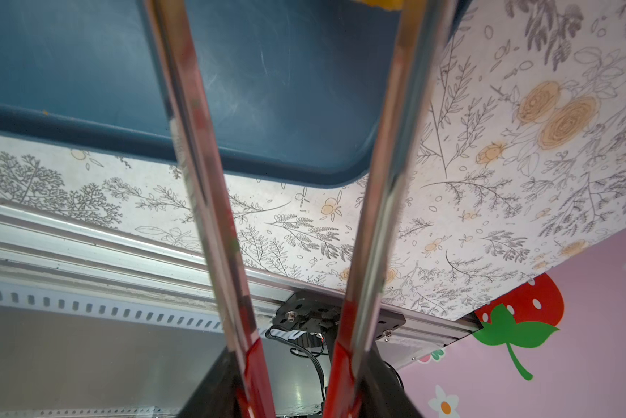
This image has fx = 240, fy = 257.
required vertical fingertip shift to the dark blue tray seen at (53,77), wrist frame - up by 3.6 in
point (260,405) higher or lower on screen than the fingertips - lower
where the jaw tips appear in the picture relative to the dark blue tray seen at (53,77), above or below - below
